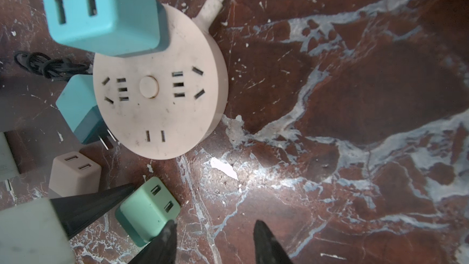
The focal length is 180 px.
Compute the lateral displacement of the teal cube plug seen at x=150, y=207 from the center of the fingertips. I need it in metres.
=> 0.054 m to the left.
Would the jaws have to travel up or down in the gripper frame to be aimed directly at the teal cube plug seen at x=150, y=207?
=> Down.
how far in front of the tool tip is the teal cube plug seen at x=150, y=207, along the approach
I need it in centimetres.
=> 4.5 cm.
